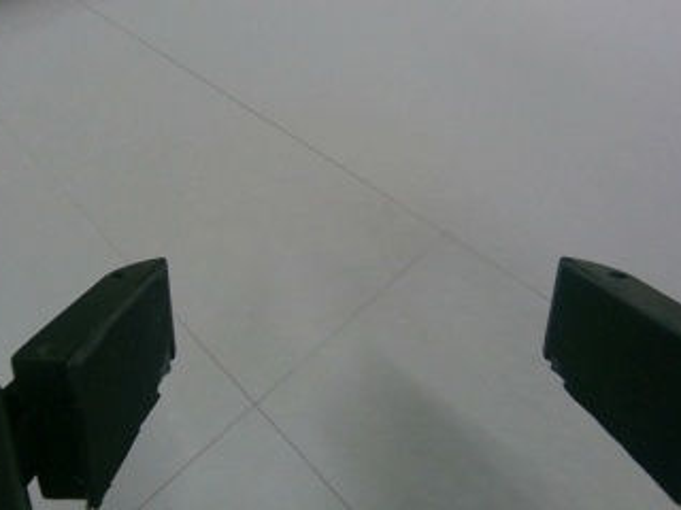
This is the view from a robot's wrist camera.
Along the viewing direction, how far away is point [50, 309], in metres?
0.159 metres
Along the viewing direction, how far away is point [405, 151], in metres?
0.208 metres
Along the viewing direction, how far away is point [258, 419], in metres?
0.136 metres
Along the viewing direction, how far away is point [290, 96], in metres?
0.235 metres
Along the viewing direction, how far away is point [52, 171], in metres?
0.203 metres
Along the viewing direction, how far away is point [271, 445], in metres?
0.131 metres
